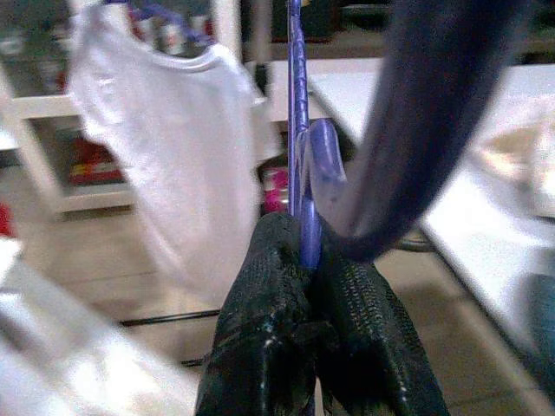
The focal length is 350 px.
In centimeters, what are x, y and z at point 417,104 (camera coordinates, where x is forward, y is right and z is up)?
(5.2, 2.1, 1.5)

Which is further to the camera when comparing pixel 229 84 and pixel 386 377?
pixel 229 84

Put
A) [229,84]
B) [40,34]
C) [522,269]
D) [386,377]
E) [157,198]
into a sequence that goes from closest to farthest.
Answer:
[386,377] → [522,269] → [229,84] → [157,198] → [40,34]

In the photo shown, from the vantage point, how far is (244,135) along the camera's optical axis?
47.6cm

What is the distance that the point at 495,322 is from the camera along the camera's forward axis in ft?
0.83

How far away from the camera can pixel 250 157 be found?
0.50 metres

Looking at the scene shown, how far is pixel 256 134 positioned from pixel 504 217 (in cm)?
30.7

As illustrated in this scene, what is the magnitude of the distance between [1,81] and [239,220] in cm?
88.2

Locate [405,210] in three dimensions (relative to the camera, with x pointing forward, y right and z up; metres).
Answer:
(0.062, 0.022, -0.001)

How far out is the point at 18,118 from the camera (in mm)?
1045

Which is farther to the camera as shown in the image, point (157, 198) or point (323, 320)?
point (157, 198)

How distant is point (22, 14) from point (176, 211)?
72.0cm

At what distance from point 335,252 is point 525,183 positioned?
1.227ft

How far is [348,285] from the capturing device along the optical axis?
0.06m

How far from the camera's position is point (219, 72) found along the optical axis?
44.6cm

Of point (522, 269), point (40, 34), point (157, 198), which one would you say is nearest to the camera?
point (522, 269)

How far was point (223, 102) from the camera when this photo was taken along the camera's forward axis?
46.9 cm

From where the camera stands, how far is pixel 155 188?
0.67 meters

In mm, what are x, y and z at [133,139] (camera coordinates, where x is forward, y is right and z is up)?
(621, -257, 114)

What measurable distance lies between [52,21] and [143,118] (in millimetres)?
607

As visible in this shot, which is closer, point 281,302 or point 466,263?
point 281,302

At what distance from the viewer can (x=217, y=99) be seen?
1.550 ft
